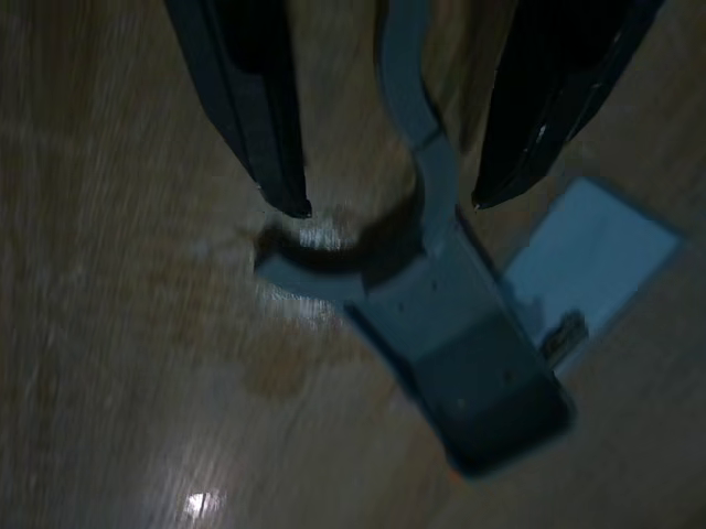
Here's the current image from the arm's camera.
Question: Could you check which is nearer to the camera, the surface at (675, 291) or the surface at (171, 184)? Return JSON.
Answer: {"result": "surface at (171, 184)"}

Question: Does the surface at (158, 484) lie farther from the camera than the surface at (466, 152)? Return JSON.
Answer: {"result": true}

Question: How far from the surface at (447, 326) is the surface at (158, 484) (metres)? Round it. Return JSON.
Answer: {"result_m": 0.13}

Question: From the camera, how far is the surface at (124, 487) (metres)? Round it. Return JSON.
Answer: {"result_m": 0.17}

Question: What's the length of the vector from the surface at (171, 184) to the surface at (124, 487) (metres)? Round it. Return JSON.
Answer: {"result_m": 0.13}

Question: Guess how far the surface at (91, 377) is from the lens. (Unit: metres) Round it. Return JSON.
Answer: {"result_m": 0.14}

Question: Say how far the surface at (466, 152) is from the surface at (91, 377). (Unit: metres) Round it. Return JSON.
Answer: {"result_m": 0.14}

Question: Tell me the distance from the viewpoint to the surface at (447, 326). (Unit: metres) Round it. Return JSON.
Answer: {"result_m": 0.15}

